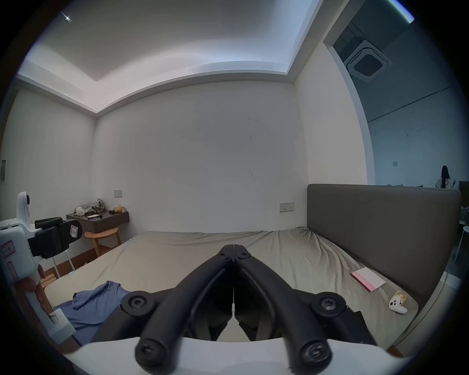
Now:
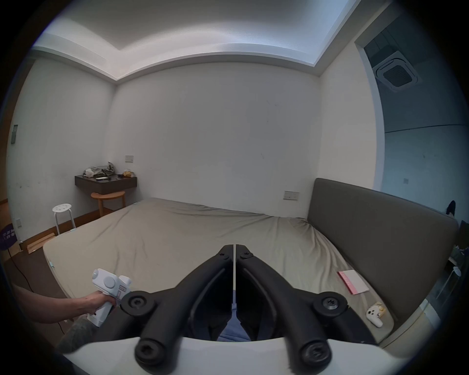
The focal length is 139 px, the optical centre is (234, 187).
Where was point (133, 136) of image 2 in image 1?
[119, 169]
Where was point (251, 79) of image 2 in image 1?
[228, 98]
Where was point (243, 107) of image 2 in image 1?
[224, 127]
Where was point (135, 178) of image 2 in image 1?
[126, 213]
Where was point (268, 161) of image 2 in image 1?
[258, 177]
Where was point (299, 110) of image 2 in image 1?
[279, 121]
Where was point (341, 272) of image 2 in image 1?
[354, 272]
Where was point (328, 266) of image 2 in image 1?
[339, 270]
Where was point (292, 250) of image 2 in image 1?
[299, 262]
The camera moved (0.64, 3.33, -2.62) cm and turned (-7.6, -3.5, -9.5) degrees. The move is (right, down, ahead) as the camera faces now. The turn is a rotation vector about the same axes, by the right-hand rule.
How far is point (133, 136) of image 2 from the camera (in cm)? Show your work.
In image 1: (119, 169)
Lens distortion: too large to triangulate
Depth ≈ 154.3 cm
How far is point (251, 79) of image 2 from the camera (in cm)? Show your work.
In image 1: (228, 98)
Lens distortion: too large to triangulate
Depth ≈ 131.1 cm
